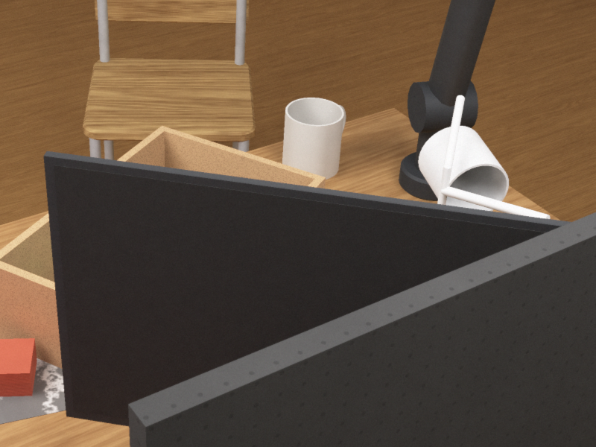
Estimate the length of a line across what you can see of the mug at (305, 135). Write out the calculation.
Actual size ≈ 8.8 cm
Edges: (284, 133), (341, 141)
Size in the image = √((341 - 284)² + (141 - 133)²) = 58 px
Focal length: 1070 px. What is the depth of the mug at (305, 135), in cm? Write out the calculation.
Distance from the camera = focal length · actual size / size in the image = 1070 · 8.8 / 58 = 162.3 cm
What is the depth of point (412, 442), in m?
0.740
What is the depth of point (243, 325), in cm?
100.4
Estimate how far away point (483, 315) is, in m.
0.710
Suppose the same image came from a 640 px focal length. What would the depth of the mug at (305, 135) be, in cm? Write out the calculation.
Distance from the camera = focal length · actual size / size in the image = 640 · 8.8 / 58 = 97.1 cm
